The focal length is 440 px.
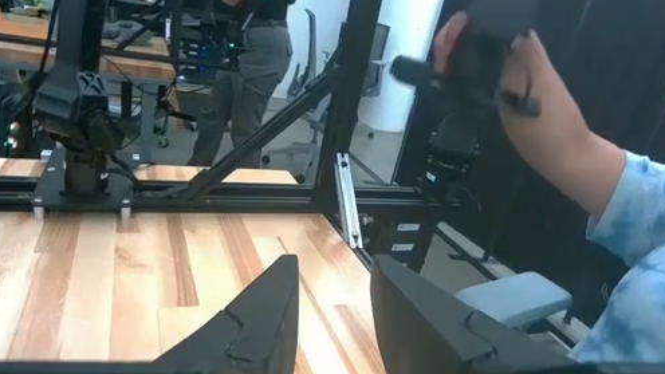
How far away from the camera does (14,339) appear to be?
353 mm

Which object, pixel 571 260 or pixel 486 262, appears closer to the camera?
pixel 571 260

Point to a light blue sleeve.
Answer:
(630,211)

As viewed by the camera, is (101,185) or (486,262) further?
(486,262)

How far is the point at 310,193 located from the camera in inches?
29.23

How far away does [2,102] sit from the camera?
62.58 inches

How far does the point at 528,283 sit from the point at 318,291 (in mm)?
519

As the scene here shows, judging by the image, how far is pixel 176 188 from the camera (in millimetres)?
627

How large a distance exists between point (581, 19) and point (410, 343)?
7.944 ft

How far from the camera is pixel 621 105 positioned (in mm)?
1938

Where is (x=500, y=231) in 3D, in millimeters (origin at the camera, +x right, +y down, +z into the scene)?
(945, 253, 2529)

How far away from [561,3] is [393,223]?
75.68 inches

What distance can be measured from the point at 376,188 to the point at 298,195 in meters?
0.17

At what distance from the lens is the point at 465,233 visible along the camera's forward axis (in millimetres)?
2772

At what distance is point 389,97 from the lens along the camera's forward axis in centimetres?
381.8

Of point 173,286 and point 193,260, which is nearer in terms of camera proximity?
point 173,286

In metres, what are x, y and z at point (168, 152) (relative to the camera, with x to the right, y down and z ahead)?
(-1.089, -0.230, 2.798)

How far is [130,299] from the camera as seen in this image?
434mm
